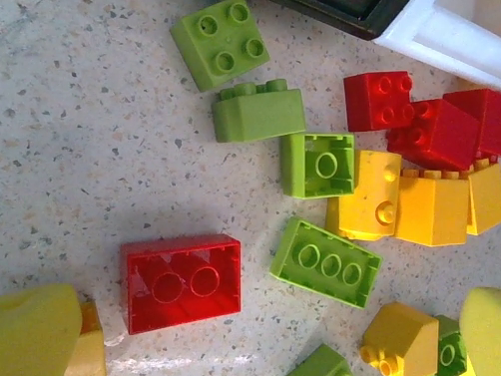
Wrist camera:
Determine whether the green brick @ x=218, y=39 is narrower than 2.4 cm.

No

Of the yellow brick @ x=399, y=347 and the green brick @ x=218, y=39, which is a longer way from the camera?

The yellow brick

